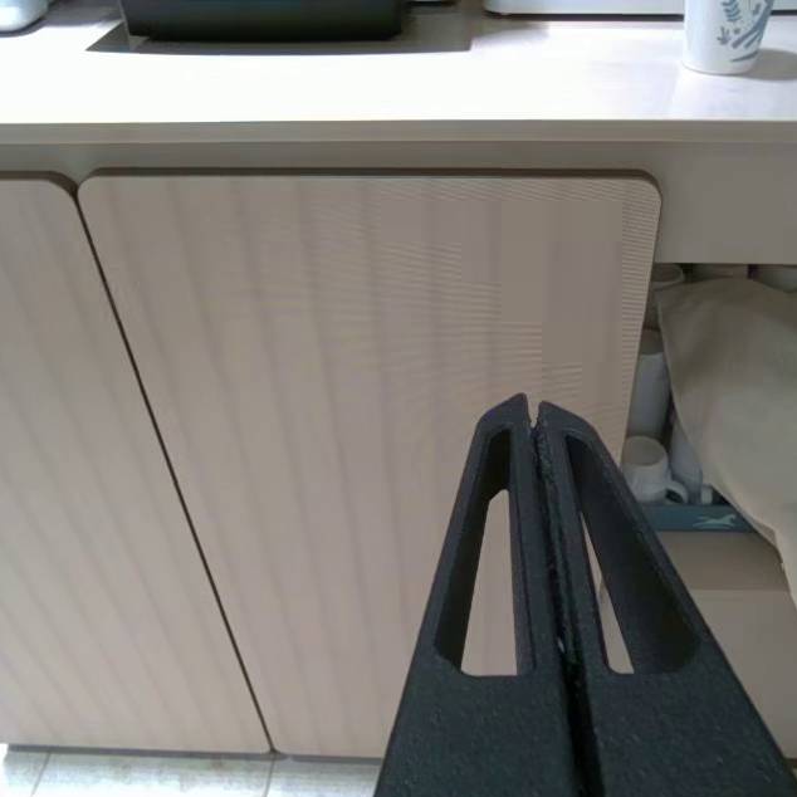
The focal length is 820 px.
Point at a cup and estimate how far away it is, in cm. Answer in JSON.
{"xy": [715, 45], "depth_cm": 57.3}
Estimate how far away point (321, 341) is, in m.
0.650
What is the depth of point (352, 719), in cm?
105.3
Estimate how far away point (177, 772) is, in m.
1.146
